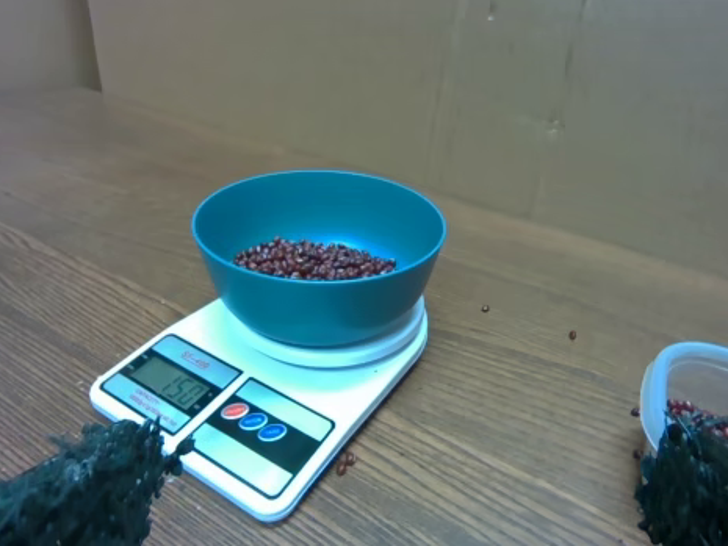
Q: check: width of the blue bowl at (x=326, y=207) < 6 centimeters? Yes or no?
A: No
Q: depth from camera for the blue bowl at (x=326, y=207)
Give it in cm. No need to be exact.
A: 42
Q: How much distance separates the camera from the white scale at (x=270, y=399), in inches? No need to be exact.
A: 12
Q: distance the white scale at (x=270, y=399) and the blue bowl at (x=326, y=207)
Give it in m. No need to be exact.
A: 0.17
